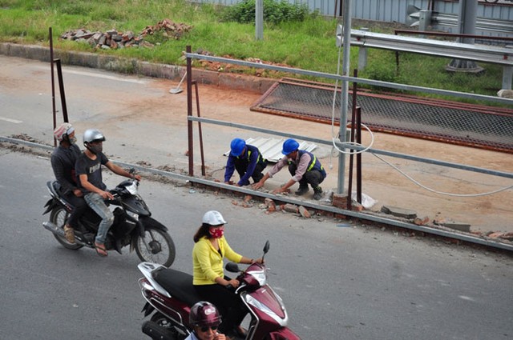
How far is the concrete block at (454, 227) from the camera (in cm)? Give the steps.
Edge pixels: (439, 224), (470, 228)
Real size ~ 36.1 cm
Apparent size = sqrt((470 - 439)**2 + (228 - 224)**2) = 31 px
Focal length ~ 1140 px
Depth = focal length * real size / apparent size = 1140 * 36.1 / 31 = 1327.5 cm
